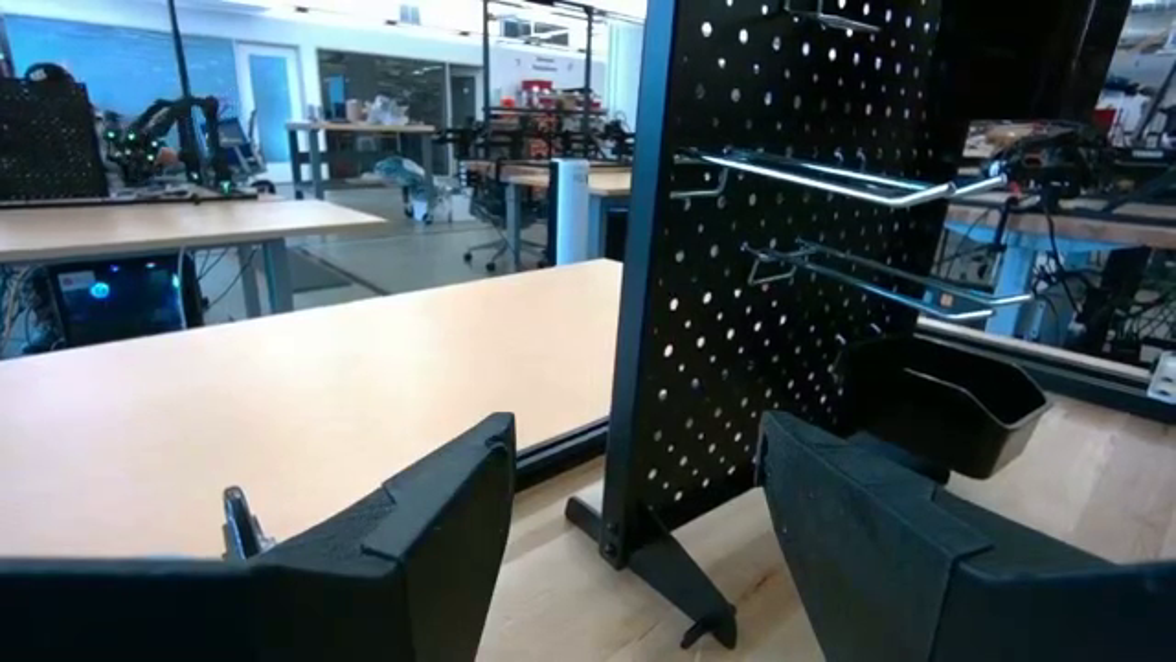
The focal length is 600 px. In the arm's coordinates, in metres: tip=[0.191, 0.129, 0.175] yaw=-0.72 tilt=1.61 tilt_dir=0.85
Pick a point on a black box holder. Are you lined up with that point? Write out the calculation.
Black box holder: pixel (941, 398)
Where the gripper would land, going straight down: below the image
Gap right in the image: about 0.214 m
Gap up in the image: about 0.245 m
Image right, in the arm's axes = (cos(yaw), sin(yaw)) = (cos(-0.72), sin(-0.72)) = (0.752, -0.659)
Image up, in the arm's axes = (-sin(yaw), cos(yaw)) = (0.659, 0.752)
Move = gap right * image right + gap up * image up = 0.214 * (0.752, -0.659) + 0.245 * (0.659, 0.752) = (0.322, 0.043) m
New position = tip + move = (0.191, 0.129) + (0.322, 0.043) = (0.513, 0.172) m
Length of the move = sqrt(0.322^2 + 0.043^2) = 0.325 m
Lined up (within 0.02 m)? 0.325 >= 0.02, so no
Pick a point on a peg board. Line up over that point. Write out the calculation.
Peg board: pixel (772, 219)
Where the gripper would land, going straight down: below the image
Gap right in the image: about 0.090 m
Gap up in the image: about 0.237 m
Image right, in the arm's axes = (cos(yaw), sin(yaw)) = (cos(-0.72), sin(-0.72)) = (0.752, -0.659)
Image up, in the arm's axes = (-sin(yaw), cos(yaw)) = (0.659, 0.752)
Move = gap right * image right + gap up * image up = 0.090 * (0.752, -0.659) + 0.237 * (0.659, 0.752) = (0.224, 0.119) m
New position = tip + move = (0.191, 0.129) + (0.224, 0.119) = (0.415, 0.248) m
Length of the move = sqrt(0.224^2 + 0.119^2) = 0.254 m
Already lined up (within 0.02 m)? 0.254 >= 0.02, so no
